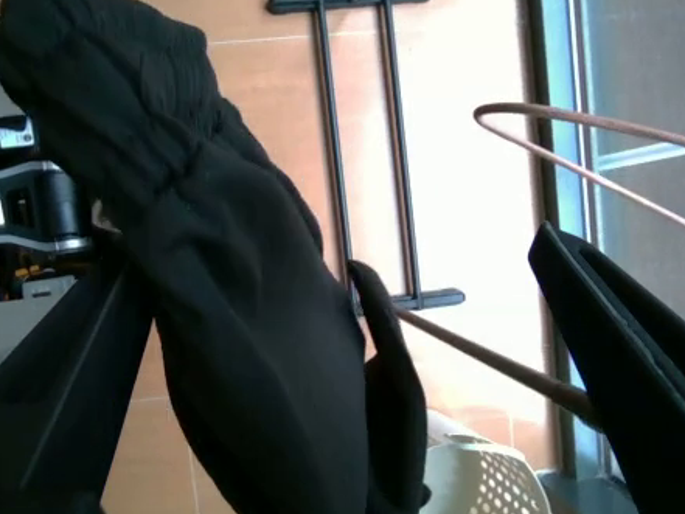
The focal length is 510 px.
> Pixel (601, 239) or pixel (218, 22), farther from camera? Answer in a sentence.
Between pixel (601, 239) and pixel (218, 22), the object deeper in the scene is pixel (601, 239).
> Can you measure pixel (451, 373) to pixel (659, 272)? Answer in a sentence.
Pixel (451, 373) and pixel (659, 272) sit about 59cm from each other.
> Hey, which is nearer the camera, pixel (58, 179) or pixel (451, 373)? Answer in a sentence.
The nearer to the camera, of pixel (58, 179) and pixel (451, 373), is pixel (58, 179).
